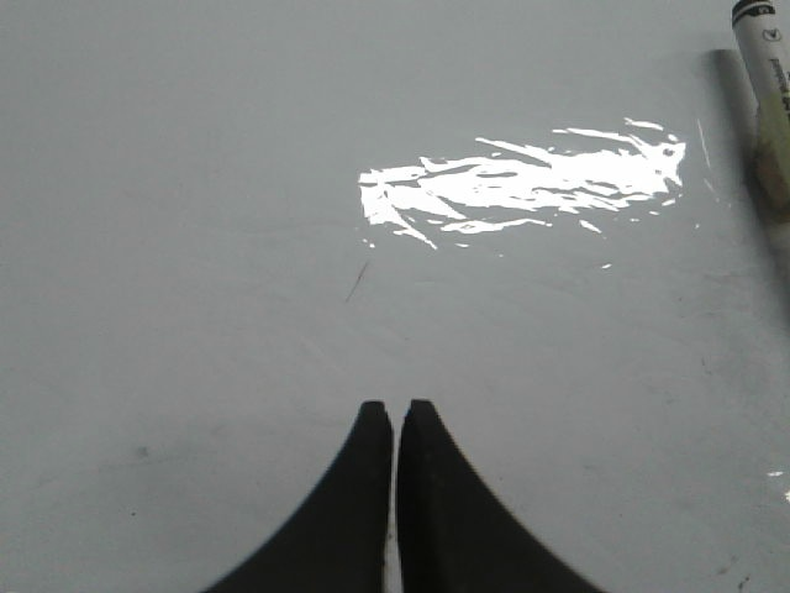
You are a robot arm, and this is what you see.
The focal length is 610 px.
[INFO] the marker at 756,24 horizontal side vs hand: right
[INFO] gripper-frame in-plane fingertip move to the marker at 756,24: right: 6 in / up: 3 in
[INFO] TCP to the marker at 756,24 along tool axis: 6 in
